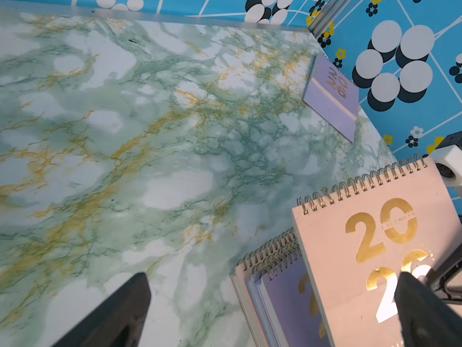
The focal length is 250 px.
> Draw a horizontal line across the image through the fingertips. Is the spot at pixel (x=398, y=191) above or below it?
Above.
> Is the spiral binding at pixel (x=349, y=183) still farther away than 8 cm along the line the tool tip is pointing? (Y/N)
Y.
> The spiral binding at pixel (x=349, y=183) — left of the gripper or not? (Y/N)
N.
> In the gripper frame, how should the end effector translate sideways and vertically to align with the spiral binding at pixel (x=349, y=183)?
Right by 7.6 cm; down by 4.9 cm.
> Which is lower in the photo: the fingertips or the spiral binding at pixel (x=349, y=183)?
The fingertips.
